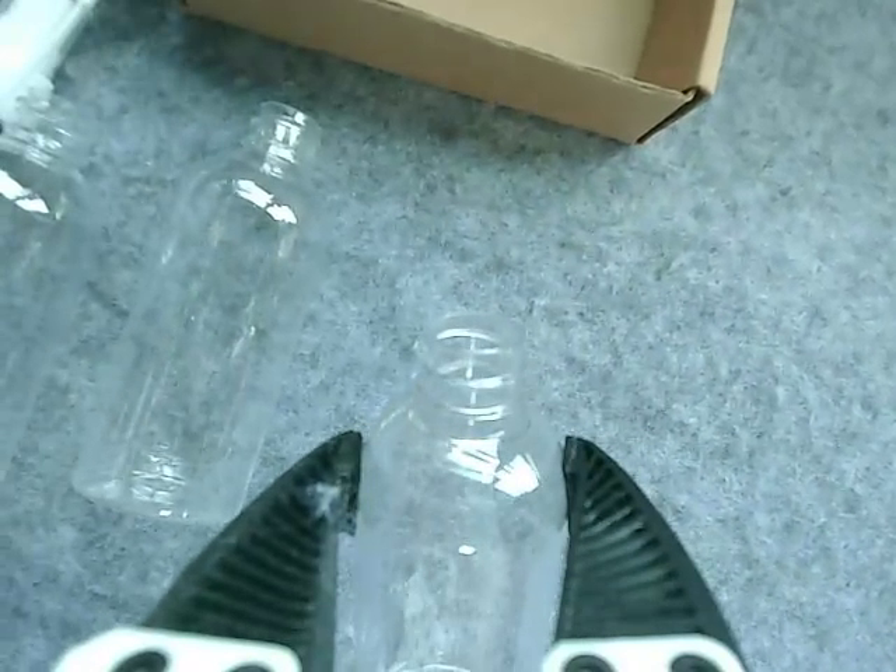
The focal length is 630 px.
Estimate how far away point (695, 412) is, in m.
0.215
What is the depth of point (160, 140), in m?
0.190
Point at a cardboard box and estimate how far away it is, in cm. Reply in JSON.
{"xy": [567, 69], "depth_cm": 17.3}
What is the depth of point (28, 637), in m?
0.177
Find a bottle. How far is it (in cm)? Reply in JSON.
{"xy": [185, 402], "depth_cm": 18.7}
